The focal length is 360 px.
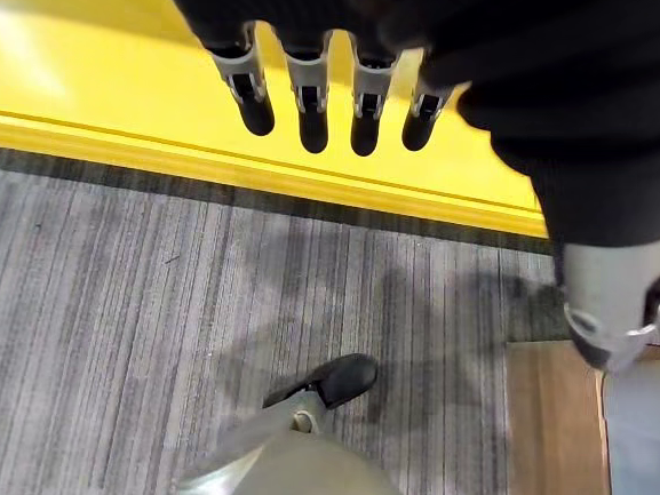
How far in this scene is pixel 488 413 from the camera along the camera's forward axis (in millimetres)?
564

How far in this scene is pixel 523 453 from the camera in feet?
1.828

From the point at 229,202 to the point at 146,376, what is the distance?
306 mm

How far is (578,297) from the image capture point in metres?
0.084

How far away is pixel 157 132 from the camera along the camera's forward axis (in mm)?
428

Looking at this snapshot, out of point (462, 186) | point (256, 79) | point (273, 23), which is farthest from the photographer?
point (462, 186)

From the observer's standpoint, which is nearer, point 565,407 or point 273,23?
point 273,23

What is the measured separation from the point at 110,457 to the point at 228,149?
18.04 inches

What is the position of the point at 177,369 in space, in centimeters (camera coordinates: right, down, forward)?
(-23.4, 19.0, 55.5)

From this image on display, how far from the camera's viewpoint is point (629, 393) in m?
0.391

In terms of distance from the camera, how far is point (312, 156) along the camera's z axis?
444 millimetres

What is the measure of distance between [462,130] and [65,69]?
48.0 centimetres

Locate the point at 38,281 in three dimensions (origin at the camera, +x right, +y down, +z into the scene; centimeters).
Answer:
(-45.1, 5.5, 57.9)

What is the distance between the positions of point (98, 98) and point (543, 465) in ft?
2.548

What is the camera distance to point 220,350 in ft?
1.864

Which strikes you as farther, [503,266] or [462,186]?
[503,266]

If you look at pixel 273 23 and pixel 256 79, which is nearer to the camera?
pixel 273 23

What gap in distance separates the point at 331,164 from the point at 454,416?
1.464 feet

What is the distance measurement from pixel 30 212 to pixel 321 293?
1.598 ft

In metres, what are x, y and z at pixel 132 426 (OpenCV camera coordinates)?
(-0.286, 0.261, 0.520)

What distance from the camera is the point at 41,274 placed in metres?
0.583

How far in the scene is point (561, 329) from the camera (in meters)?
0.619

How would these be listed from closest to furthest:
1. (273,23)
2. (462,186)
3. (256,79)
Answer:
(273,23)
(256,79)
(462,186)
